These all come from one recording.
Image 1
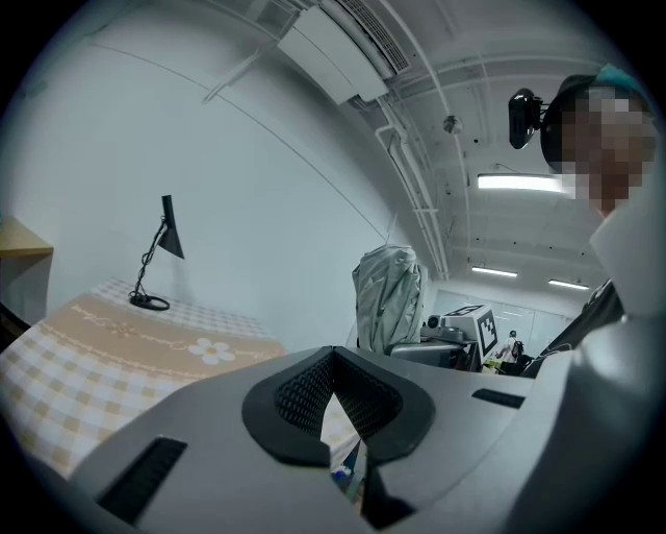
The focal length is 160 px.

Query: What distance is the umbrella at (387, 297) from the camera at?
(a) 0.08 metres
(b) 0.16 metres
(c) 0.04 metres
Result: b
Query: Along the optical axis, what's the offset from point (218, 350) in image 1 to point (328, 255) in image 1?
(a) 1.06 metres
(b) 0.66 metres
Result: a
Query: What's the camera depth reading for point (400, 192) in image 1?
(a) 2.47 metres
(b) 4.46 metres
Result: a
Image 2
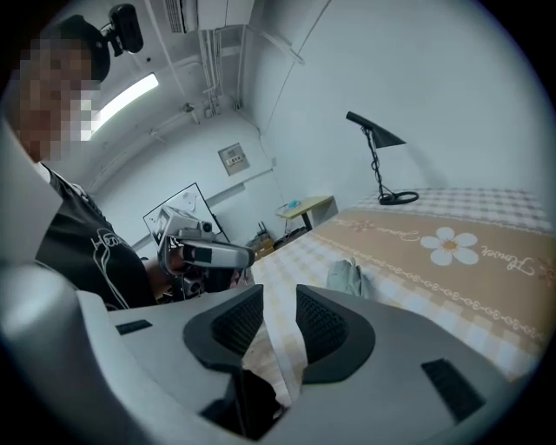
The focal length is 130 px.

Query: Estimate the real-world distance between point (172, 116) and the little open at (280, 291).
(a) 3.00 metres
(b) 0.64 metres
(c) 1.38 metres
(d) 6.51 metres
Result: a
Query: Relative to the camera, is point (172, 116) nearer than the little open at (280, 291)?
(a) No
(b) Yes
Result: a
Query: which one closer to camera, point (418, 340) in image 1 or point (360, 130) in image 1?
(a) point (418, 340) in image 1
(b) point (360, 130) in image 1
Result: a
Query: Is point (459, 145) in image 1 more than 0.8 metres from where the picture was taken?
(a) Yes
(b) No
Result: a
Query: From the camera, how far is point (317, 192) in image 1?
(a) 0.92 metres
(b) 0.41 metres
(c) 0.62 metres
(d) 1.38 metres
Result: d
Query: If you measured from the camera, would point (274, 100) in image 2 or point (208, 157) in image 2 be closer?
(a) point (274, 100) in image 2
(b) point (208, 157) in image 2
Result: a
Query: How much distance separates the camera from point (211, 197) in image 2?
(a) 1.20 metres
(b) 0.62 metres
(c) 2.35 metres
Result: c
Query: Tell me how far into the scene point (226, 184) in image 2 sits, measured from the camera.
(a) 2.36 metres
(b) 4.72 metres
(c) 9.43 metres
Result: a
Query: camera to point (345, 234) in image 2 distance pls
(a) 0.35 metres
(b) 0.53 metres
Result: b
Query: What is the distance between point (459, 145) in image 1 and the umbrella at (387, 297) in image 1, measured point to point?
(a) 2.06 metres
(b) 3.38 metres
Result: a
